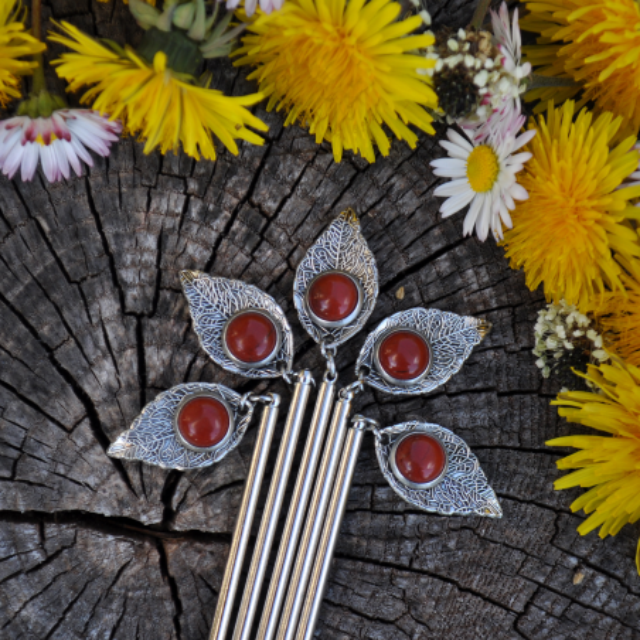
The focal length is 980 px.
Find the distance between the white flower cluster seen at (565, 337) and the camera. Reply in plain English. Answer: It's roughly 7.6in from the lens.
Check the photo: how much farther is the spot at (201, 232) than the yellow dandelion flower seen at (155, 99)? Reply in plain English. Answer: Just about 1.1in.
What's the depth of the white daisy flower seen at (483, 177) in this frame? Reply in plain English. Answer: 7.4in or so.
